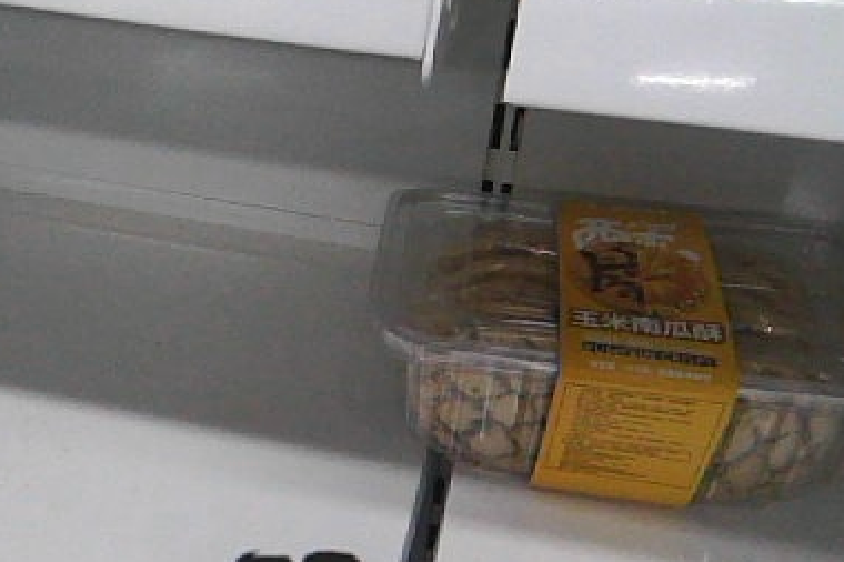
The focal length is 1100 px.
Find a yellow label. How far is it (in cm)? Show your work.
Location: (640, 352)
Edges: (559, 345), (736, 365)
Span in pixels = √((736 − 559)² + (365 − 345)²) = 178 px
Actual span ≈ 7.2 cm
Distance from the camera = focal length × actual span / span in pixels = 1100 × 7.2 / 178 = 44.5 cm
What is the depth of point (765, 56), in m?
0.225
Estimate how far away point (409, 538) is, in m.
0.512
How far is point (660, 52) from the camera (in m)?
0.229
